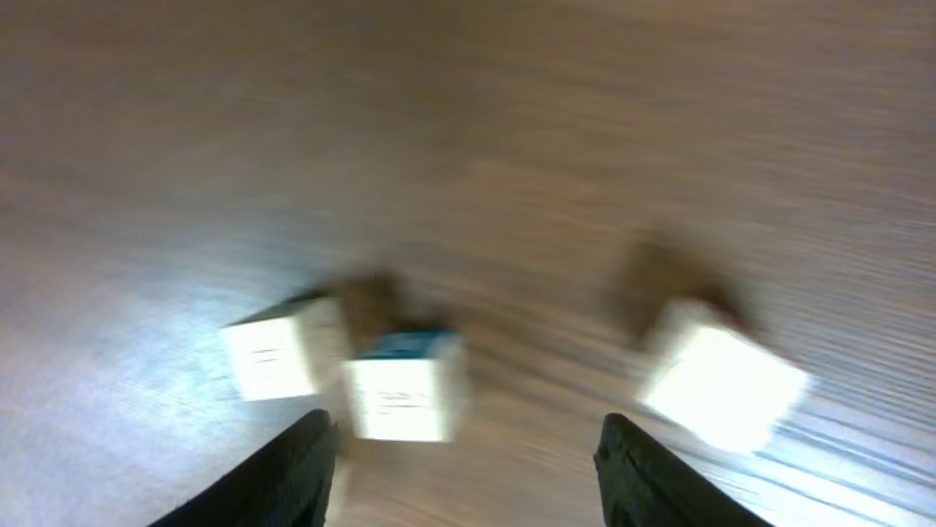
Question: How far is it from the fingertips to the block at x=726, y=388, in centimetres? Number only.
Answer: 9

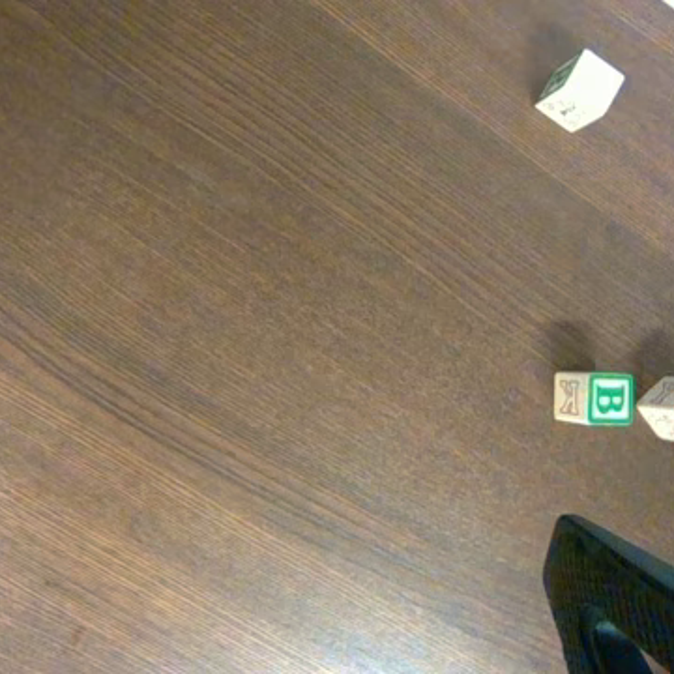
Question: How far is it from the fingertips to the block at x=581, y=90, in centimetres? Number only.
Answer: 37

